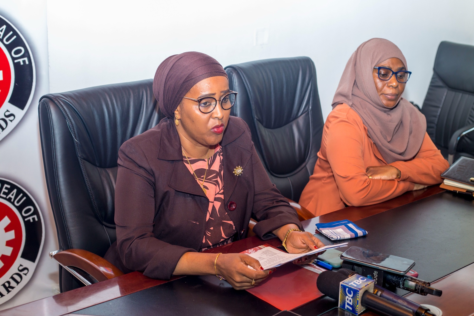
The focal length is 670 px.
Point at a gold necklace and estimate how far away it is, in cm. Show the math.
Position in the image: (193, 170)
Edges: (182, 146), (206, 193)
Apparent size = √((206 − 182)² + (193 − 146)²) = 53 px
Physical size ≈ 15.1 cm
Depth = focal length × physical size ÷ apparent size = 670 × 15.1 ÷ 53 = 190.9 cm
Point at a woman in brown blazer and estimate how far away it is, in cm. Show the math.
Position in the image: (196, 184)
Edges: (181, 53), (209, 274)
Apparent size = √((209 − 181)² + (274 − 53)²) = 223 px
Physical size ≈ 60.3 cm
Depth = focal length × physical size ÷ apparent size = 670 × 60.3 ÷ 223 = 181.2 cm
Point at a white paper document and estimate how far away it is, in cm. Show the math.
Position in the image: (280, 257)
Edges: (241, 253), (347, 244)
Apparent size = √((347 − 241)² + (253 − 244)²) = 106 px
Physical size ≈ 26.3 cm
Depth = focal length × physical size ÷ apparent size = 670 × 26.3 ÷ 106 = 166.2 cm
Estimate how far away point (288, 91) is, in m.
2.48
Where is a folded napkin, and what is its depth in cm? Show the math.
Position in the image: (340, 230)
Edges: (316, 227), (367, 231)
Apparent size = √((367 − 316)² + (231 − 227)²) = 51 px
Physical size ≈ 14.0 cm
Depth = focal length × physical size ÷ apparent size = 670 × 14.0 ÷ 51 = 183.9 cm
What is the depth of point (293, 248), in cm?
173.4
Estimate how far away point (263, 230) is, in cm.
181.6
